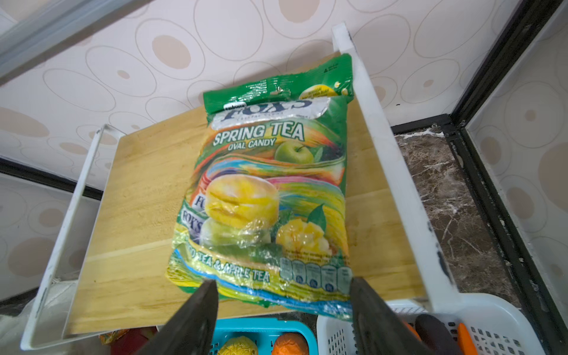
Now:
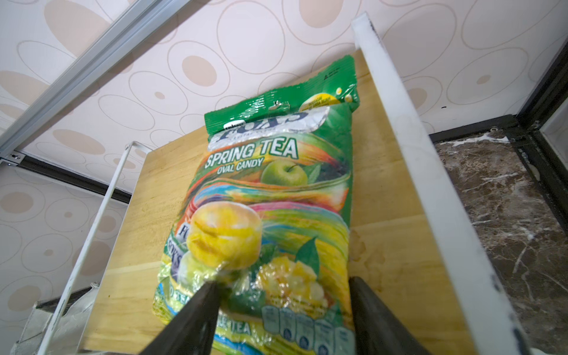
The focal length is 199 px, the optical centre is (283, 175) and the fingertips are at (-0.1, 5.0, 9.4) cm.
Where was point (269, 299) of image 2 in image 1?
[285, 253]
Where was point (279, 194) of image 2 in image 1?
[291, 170]
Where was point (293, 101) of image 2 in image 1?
[293, 89]
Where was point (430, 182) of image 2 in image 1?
[392, 165]
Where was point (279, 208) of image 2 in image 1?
[292, 181]
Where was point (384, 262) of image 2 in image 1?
[358, 225]
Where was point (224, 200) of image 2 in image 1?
[239, 173]
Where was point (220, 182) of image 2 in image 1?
[233, 157]
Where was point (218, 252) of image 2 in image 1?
[242, 217]
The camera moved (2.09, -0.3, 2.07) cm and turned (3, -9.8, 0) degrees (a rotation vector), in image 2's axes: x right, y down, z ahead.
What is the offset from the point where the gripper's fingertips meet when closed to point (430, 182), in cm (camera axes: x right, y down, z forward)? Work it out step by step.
Match in image 1: (392, 165)
Lens distortion: small
Corrected for the turn = (392, 165) rotated by (-3, 9.8, 0) degrees = (441, 175)
Shift in x = 441 - 430 = 11 px
Pixels from centre = 441 - 283 = 158 px
Depth = (focal length * move right - pixels from centre * move ahead) / shift = (199 * 2.09 - 158 * 2.07) / 11 = (415.91 - 327.06) / 11 = 88.85 / 11 = 8.1 cm
Right of the camera = (x - centre x) * depth / focal length = (430 - 283) * 8.1 / 199 = 6.0 cm
Down from the camera = (y - centre y) * depth / focal length = (182 - 175) * 8.1 / 199 = 0.3 cm
From the fingertips = (right, down, depth) - fingertips = (6.0, 0.3, 8.1) - (-0.1, 5.0, 9.4) = (6.1, -4.7, -1.3) cm
Between the fingers? no
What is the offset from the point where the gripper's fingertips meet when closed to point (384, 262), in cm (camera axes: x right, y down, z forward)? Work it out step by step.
Match in image 1: (358, 225)
Lens distortion: small
Corrected for the turn = (358, 225) rotated by (-3, 9.8, 0) degrees = (402, 241)
Shift in y = 241 - 262 = -21 px
Pixels from centre = 241 - 175 = 66 px
Depth = (focal length * move down - pixels from centre * move ahead) / shift = (199 * (-0.3) - 66 * 2.07) / (-21) = (-59.7 - 136.62) / (-21) = -196.32 / (-21) = 9.3 cm
Right of the camera ~ 4.7 cm
Down from the camera ~ 3.8 cm
From the fingertips = (right, down, depth) - fingertips = (4.7, 3.8, 9.3) - (-0.1, 5.0, 9.4) = (4.8, -1.2, -0.1) cm
Between the fingers? maybe
